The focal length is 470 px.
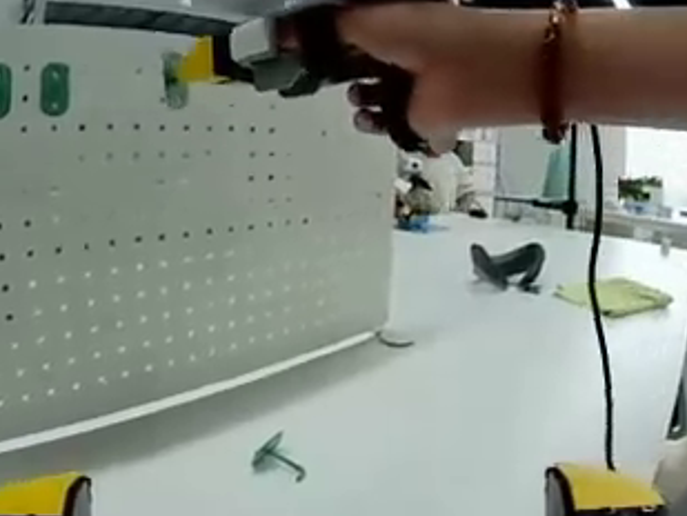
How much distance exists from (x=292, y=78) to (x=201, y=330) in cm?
30.2

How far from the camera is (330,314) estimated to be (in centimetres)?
60.5

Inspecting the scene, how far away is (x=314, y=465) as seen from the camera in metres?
0.373

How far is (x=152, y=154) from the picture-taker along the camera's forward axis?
394mm

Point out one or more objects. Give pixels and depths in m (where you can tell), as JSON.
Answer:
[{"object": "yellow-green cloth", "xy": [605, 294]}, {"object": "loose green hook", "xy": [279, 457], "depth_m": 0.374}, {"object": "white perforated mounting plate", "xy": [30, 272], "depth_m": 0.328}]

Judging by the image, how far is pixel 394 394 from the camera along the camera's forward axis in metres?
0.509

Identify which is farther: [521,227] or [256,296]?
[521,227]

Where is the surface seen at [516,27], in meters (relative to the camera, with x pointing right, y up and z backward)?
(0.074, 0.096, -0.171)

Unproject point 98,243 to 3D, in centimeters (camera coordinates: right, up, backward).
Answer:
(-21.3, 1.3, -37.2)

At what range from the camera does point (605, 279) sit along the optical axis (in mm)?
984

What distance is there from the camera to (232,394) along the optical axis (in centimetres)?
48.8

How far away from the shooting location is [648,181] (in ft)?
11.060

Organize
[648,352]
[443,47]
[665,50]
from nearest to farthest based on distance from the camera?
[665,50] < [443,47] < [648,352]

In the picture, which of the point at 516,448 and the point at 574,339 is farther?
the point at 574,339

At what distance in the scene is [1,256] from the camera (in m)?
0.309

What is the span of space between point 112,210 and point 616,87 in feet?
1.255

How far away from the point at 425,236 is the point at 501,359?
37.35 inches

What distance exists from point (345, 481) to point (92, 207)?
314 millimetres
